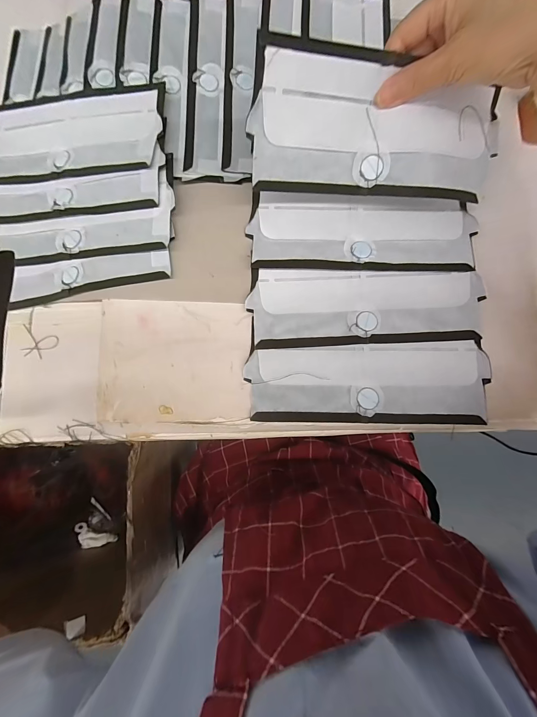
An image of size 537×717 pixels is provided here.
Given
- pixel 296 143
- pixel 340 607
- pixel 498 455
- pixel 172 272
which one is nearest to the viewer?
pixel 340 607

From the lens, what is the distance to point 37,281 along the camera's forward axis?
1.081 ft

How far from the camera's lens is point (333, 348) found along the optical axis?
308 millimetres

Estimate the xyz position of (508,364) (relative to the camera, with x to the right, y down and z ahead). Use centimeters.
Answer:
(24.6, 0.7, 30.0)

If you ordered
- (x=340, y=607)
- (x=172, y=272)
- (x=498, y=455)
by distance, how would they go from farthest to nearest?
(x=498, y=455), (x=172, y=272), (x=340, y=607)

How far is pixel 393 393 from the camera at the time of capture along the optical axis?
0.297 meters

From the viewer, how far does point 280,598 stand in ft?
0.729

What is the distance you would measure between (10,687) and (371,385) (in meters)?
0.358

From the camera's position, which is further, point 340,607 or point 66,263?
point 66,263

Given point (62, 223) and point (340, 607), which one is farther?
point (62, 223)

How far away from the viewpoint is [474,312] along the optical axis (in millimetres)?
304

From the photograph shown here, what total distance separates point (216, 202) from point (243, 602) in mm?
373

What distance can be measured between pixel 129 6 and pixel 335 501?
2.013ft

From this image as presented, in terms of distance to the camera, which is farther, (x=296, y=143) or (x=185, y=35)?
(x=185, y=35)

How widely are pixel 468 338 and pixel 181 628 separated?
0.359 meters

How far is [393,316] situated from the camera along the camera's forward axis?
30.9cm

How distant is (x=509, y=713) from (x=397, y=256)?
0.333 m

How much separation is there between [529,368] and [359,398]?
0.174 meters

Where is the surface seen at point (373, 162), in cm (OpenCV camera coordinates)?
(10.3, -19.0, 28.6)

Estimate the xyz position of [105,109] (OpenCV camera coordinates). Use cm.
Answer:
(-18.4, -28.3, 33.9)

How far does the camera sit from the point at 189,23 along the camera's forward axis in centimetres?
34.7

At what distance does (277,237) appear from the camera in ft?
1.049

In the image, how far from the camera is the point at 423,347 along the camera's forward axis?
1.002 feet
